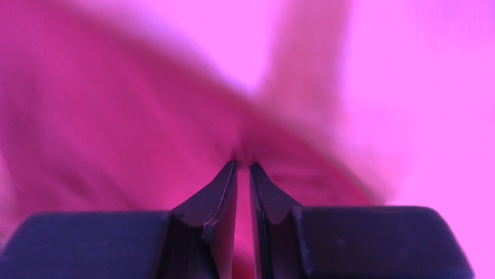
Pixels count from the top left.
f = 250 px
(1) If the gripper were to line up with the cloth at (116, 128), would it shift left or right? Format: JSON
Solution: {"estimate": "left"}
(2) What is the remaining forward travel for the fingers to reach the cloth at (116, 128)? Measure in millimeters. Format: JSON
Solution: {"estimate_mm": 25}
